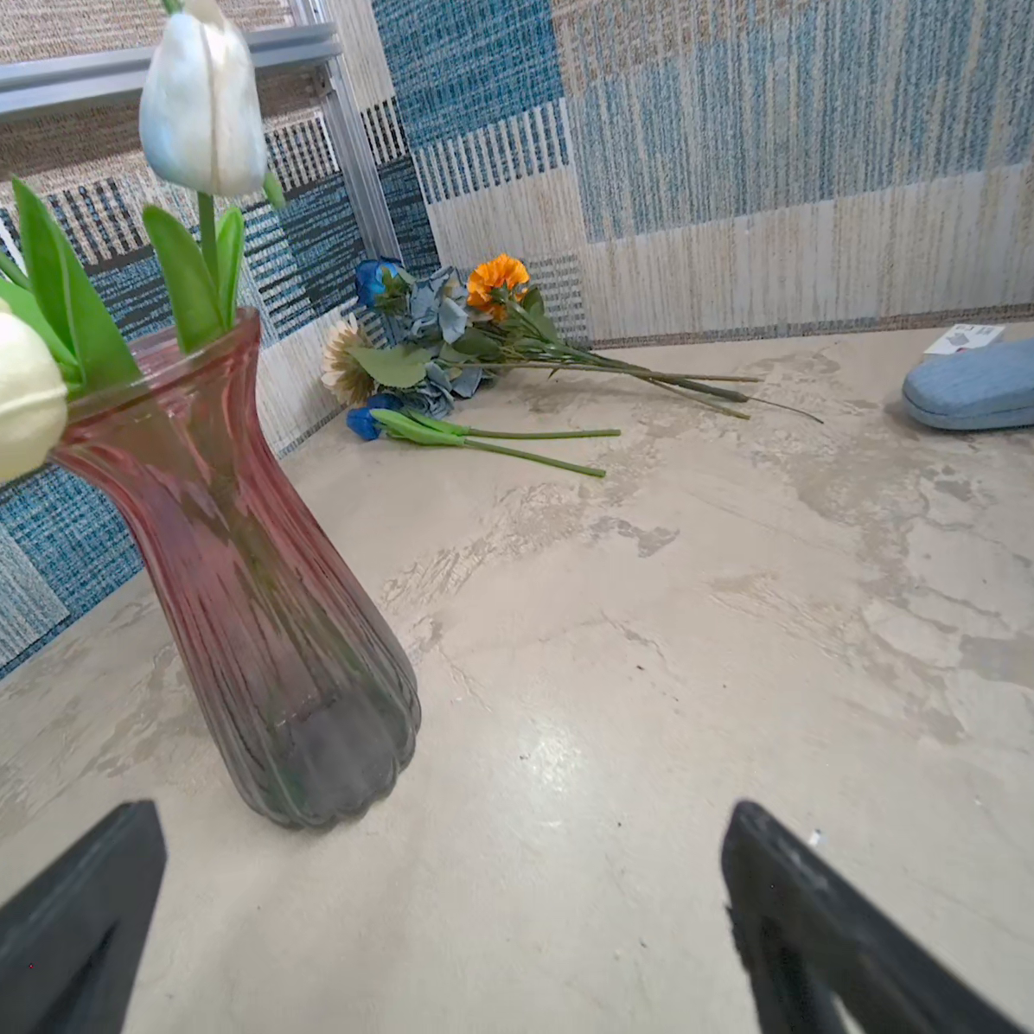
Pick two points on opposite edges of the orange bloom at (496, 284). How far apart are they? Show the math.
Actual size ~ 6.9 cm
Edges: (474, 308), (518, 261)
Size in pixels = sqrt((518 - 474)**2 + (308 - 261)**2) = 64 px
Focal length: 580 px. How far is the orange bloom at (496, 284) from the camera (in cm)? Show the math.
Depth = focal length * actual size / size in pixels = 580 * 6.9 / 64 = 62.5 cm
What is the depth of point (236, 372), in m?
0.21
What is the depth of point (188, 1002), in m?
0.24
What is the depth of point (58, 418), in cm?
12.0
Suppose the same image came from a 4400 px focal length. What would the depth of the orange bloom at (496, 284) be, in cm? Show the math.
Depth = focal length * actual size / size in pixels = 4400 * 6.9 / 64 = 474.4 cm
